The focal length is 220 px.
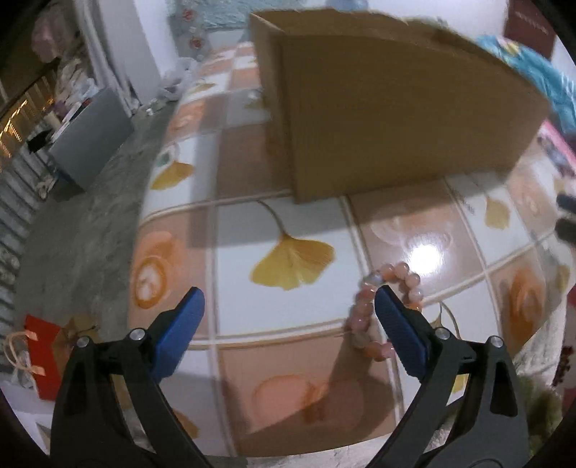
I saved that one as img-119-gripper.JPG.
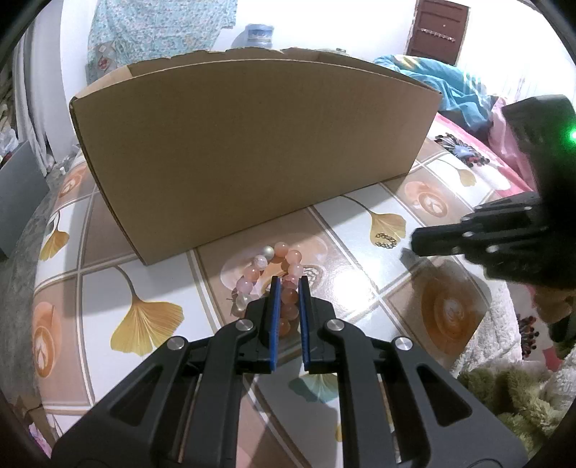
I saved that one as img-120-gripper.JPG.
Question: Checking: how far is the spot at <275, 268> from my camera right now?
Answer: about 0.138 m

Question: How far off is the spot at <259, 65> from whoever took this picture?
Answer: about 0.074 m

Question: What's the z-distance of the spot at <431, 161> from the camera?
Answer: about 0.256 m

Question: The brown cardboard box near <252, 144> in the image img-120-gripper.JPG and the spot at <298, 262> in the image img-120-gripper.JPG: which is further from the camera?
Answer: the spot at <298, 262> in the image img-120-gripper.JPG

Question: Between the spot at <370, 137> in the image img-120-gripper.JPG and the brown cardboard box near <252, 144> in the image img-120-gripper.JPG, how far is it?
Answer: about 0.097 m

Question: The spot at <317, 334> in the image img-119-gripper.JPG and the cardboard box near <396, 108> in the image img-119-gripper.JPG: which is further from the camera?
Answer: the spot at <317, 334> in the image img-119-gripper.JPG

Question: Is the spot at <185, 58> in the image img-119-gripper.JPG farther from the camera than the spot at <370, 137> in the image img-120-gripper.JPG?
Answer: yes

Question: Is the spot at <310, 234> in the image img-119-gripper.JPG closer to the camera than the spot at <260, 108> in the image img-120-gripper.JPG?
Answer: no

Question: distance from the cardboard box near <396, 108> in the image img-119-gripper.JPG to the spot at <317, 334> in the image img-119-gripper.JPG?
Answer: about 0.127 m

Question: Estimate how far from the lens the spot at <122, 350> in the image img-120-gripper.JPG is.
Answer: about 0.084 m

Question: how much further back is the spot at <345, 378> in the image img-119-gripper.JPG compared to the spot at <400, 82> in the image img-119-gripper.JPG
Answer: about 0.021 m

